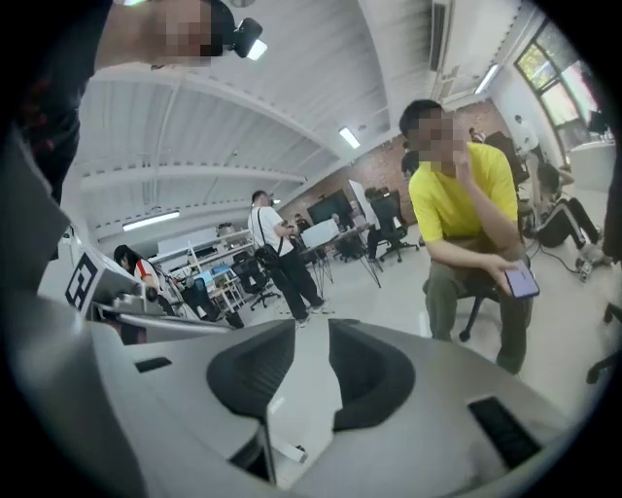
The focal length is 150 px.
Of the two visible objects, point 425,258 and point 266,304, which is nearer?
point 425,258

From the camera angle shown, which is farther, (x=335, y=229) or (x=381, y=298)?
(x=335, y=229)

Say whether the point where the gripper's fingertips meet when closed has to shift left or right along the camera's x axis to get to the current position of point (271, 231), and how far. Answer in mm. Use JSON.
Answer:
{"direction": "left", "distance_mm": 413}

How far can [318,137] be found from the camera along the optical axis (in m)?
2.741

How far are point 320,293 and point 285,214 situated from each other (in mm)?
4225

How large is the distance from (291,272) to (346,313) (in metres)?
0.754

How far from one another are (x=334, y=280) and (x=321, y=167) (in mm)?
3772

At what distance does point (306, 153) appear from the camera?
345.3 centimetres

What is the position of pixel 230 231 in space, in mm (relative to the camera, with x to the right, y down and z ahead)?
(-2277, -450, 3862)

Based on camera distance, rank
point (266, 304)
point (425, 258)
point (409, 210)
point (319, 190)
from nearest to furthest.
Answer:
point (425, 258), point (266, 304), point (409, 210), point (319, 190)

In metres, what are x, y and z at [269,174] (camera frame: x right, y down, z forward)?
(-1.079, -1.888, 3.542)

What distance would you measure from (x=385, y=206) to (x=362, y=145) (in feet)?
9.709

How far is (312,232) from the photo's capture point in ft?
6.202

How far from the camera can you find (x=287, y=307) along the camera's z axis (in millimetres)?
2312

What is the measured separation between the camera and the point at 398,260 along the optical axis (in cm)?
202.6

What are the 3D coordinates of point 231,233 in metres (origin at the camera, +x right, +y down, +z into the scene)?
(-2.236, -0.364, 3.849)

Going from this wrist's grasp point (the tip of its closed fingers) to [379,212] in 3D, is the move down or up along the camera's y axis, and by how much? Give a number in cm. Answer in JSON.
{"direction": "up", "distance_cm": 55.9}

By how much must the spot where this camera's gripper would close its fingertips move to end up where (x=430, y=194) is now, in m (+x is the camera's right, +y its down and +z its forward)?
(0.518, -0.280, 0.404)

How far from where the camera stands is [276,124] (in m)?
2.108

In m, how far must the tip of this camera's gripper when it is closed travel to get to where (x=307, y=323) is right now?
1.728

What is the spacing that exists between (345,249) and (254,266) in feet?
6.661

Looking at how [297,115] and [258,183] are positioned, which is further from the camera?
[258,183]

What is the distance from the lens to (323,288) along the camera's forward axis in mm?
2466

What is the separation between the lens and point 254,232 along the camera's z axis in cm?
158.7

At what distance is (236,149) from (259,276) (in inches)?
97.86

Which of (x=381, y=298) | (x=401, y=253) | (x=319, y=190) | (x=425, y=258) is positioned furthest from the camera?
(x=319, y=190)

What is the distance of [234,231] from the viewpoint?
3.974 metres
